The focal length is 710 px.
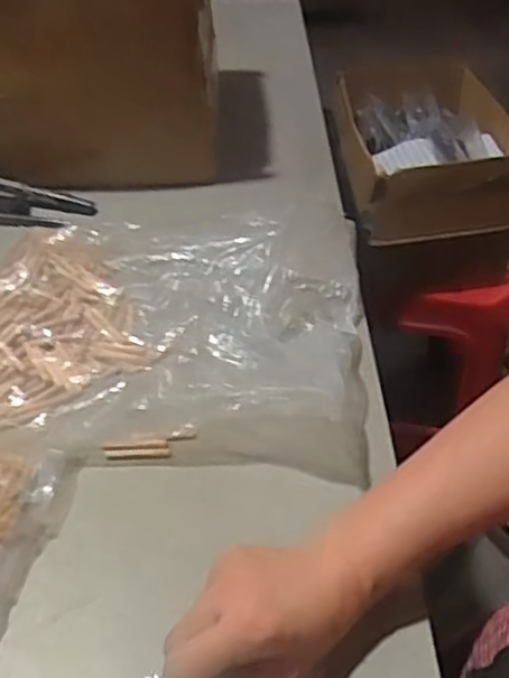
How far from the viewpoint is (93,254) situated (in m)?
0.706

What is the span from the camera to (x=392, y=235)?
1.069 meters

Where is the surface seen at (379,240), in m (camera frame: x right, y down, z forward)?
(0.191, -0.151, 1.075)

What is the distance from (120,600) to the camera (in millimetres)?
481

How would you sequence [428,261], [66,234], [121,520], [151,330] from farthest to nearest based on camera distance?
1. [428,261]
2. [66,234]
3. [151,330]
4. [121,520]

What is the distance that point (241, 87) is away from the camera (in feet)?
3.134

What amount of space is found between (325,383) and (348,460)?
0.078 m

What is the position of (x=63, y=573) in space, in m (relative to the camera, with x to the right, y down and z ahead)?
(-0.131, 0.160, 0.494)

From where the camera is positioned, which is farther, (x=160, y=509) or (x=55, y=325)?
(x=55, y=325)

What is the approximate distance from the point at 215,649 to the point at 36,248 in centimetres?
46.0

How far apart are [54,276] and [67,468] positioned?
223 mm

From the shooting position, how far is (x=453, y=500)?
0.444 m

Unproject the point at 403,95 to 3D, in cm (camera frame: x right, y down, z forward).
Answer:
(28.6, -46.9, 134.4)

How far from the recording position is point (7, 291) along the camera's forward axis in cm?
67.1

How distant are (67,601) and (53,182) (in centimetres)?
54.1

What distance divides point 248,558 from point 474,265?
83.1 centimetres

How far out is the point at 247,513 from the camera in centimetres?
52.8

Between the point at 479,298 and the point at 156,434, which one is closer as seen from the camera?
the point at 156,434

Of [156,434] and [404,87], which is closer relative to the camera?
[156,434]

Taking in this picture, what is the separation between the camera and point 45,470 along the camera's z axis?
0.531m

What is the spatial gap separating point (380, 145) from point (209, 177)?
0.457m

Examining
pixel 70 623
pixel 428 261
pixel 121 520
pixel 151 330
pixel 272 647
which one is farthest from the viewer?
pixel 428 261

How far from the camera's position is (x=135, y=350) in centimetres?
62.5
